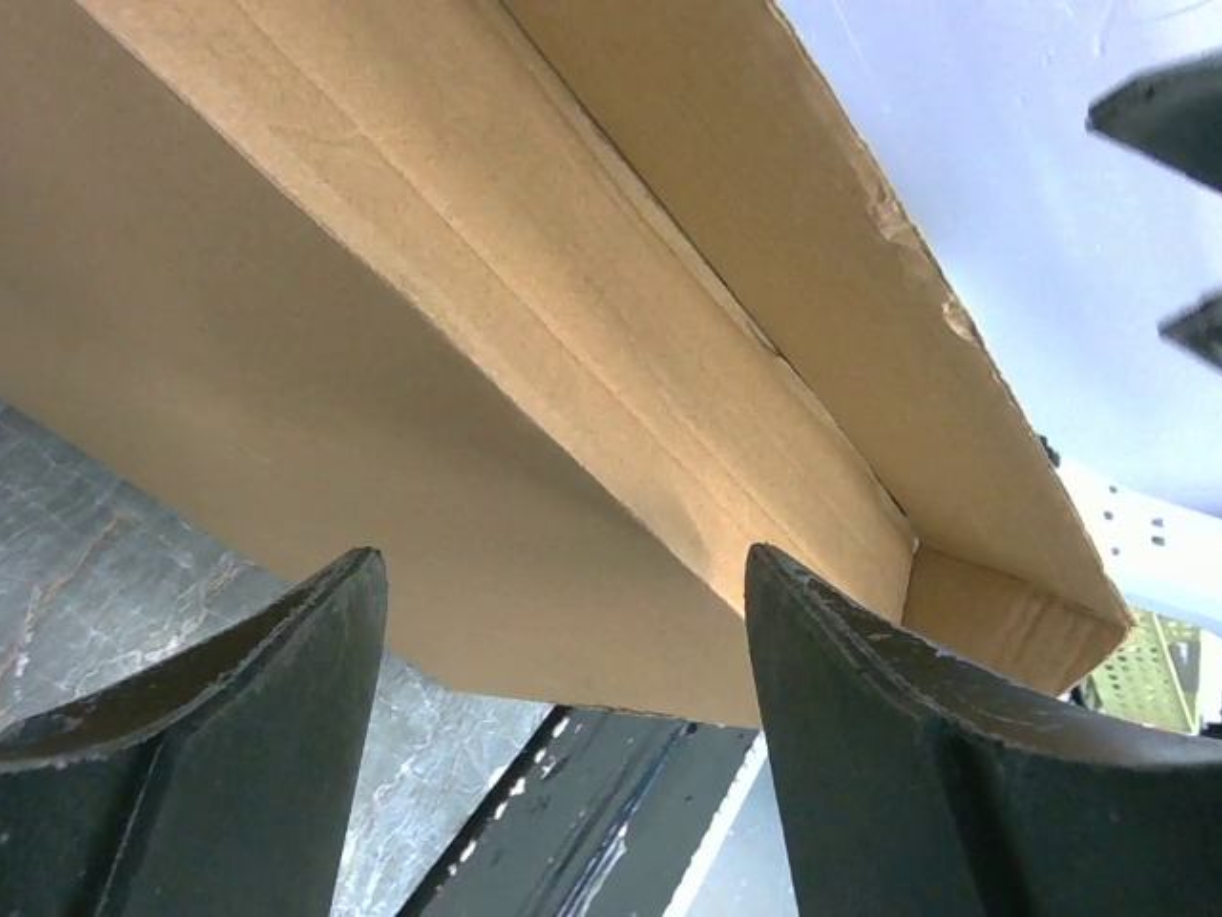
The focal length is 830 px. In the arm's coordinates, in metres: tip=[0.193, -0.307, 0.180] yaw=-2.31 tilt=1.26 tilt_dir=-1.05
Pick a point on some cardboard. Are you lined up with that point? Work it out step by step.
Cardboard: at (270, 228)
Where the gripper would land if lowered straight down: (210, 614)
Offset right in the picture ≈ -0.058 m (measured in the arm's xy plane; from this camera angle, the point appears right of the landing spot)
Offset up in the picture ≈ 0.044 m
Picture right, in the arm's axes = (cos(yaw), sin(yaw)) = (cos(-2.31), sin(-2.31)) = (-0.674, -0.739)
Picture up, in the arm's axes = (-sin(yaw), cos(yaw)) = (0.739, -0.674)
Move = offset right × picture right + offset up × picture up = -0.058 × (-0.674, -0.739) + 0.044 × (0.739, -0.674) = (0.072, 0.013) m
Target = tip + move = (0.193, -0.307) + (0.072, 0.013) = (0.265, -0.294) m
Length of the move = √(0.072² + 0.013²) = 0.073 m
Lined up (within 0.02 m)? 0.073 ≥ 0.02, so no
